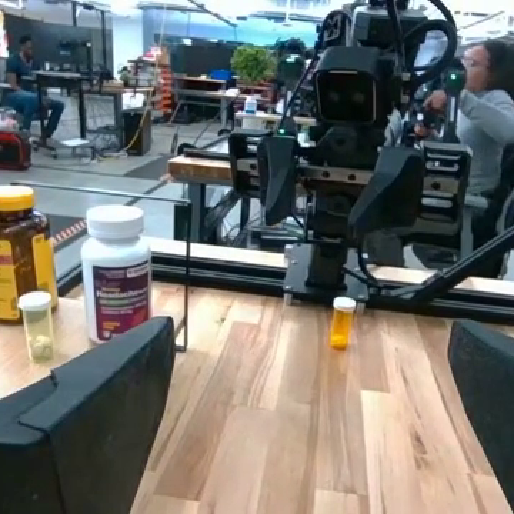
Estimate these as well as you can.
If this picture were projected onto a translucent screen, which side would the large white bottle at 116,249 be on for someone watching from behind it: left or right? right
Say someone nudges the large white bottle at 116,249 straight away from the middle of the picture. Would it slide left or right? left
